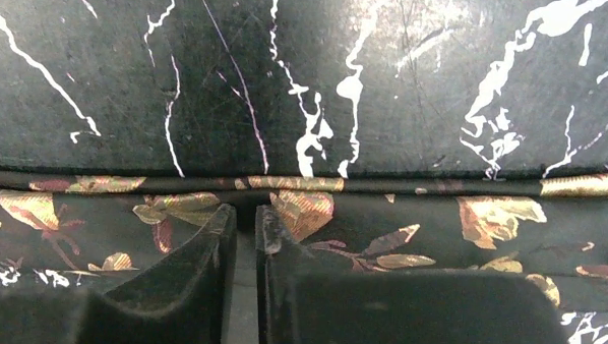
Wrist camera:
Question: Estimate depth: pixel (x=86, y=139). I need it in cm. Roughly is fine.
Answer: 14 cm

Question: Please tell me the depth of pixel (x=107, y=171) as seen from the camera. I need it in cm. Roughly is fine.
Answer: 14 cm

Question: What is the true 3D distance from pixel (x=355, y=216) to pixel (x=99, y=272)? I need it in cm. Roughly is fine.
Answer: 10 cm

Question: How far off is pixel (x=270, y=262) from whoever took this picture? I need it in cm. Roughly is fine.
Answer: 9 cm

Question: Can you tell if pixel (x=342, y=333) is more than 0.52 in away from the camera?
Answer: yes

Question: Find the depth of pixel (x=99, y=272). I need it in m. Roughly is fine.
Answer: 0.16 m

